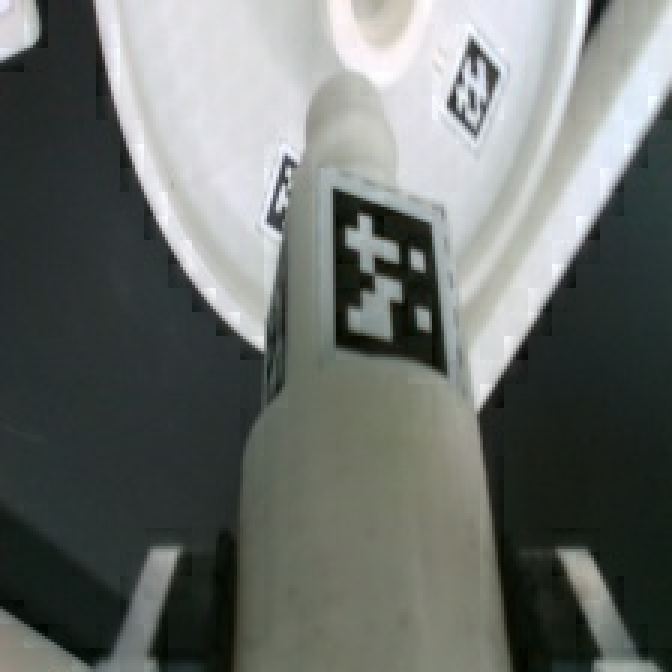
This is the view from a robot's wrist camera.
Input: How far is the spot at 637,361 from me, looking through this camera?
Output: 31.2 cm
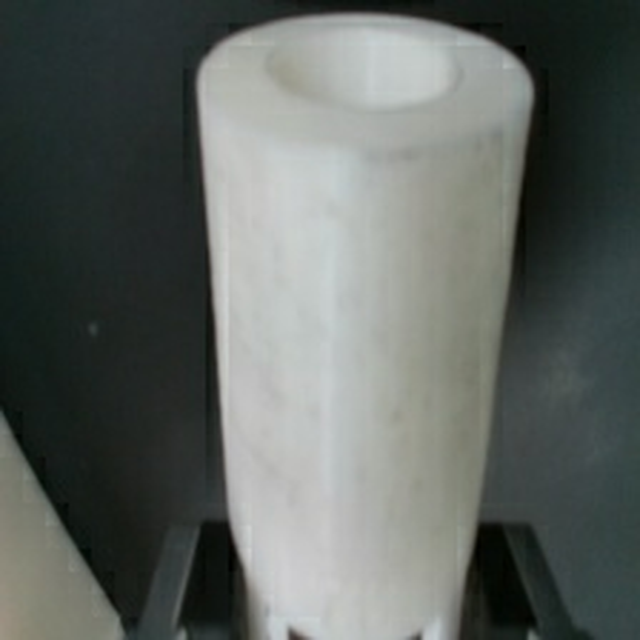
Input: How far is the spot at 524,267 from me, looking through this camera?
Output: 9.4 cm
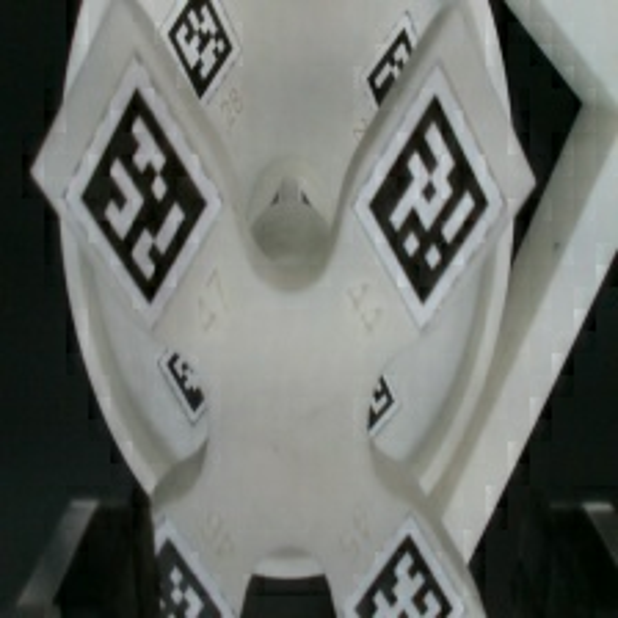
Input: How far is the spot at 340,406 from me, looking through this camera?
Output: 11.0 cm
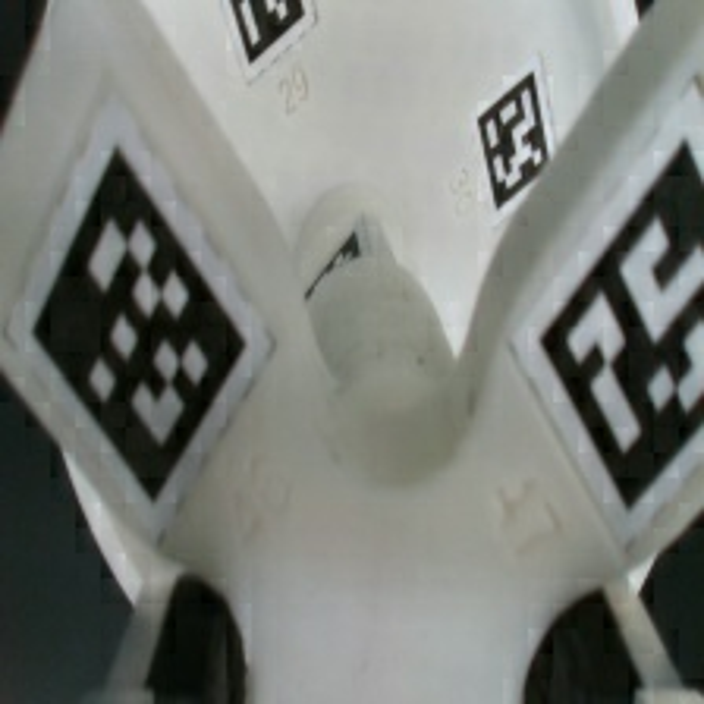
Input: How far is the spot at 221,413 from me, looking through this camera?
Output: 6.4 cm
